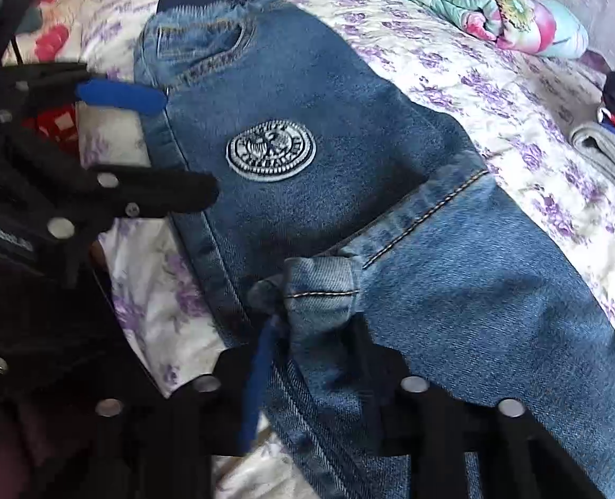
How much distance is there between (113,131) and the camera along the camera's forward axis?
20.3 cm

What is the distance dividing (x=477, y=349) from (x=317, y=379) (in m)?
0.063

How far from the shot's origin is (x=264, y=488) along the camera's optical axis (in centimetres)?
10.2

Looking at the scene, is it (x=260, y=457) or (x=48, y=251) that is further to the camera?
(x=260, y=457)

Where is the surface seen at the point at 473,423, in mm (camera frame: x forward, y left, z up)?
(66, -41, -44)

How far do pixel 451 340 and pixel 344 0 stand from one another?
535 millimetres

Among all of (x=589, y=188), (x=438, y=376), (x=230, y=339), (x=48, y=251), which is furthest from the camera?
(x=589, y=188)

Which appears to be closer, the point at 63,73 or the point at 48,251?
the point at 48,251

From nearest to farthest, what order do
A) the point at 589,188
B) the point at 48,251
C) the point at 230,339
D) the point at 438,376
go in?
1. the point at 48,251
2. the point at 438,376
3. the point at 230,339
4. the point at 589,188

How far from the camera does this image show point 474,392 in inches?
4.05

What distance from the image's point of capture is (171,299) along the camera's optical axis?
147 mm

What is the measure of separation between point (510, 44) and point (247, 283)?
0.544 meters

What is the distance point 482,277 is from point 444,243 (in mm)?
22

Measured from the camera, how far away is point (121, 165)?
0.311 ft

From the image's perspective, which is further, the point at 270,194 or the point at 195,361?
the point at 270,194

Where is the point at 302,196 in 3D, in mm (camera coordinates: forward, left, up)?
(160, 2, 26)

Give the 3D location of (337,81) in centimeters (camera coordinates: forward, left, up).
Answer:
(19.7, -2.0, 11.1)

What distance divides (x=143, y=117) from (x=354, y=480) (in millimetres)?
232

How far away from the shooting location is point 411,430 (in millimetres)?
66

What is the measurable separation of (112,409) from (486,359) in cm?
12.5

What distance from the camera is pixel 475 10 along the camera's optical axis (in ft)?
1.292

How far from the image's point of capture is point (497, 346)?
110mm

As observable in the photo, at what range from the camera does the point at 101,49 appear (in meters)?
0.276
